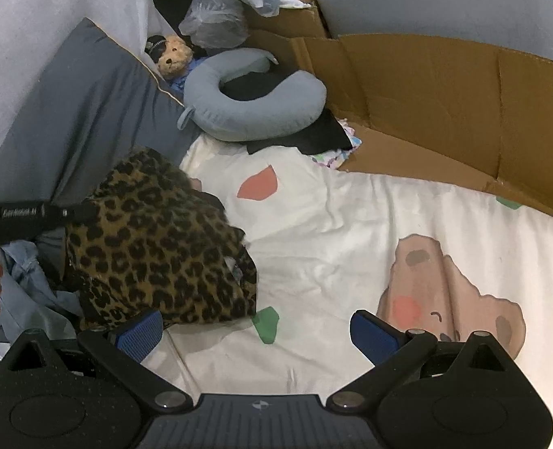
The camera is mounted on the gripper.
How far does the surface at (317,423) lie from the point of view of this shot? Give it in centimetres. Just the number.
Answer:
4.8
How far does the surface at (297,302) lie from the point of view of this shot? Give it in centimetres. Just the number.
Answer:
37.3
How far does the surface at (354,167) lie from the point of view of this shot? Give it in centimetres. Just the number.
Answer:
51.5
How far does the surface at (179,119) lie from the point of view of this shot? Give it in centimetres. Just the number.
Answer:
53.0
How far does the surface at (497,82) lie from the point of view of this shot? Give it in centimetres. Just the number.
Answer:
28.6
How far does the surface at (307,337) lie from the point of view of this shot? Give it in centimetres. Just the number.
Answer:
33.4
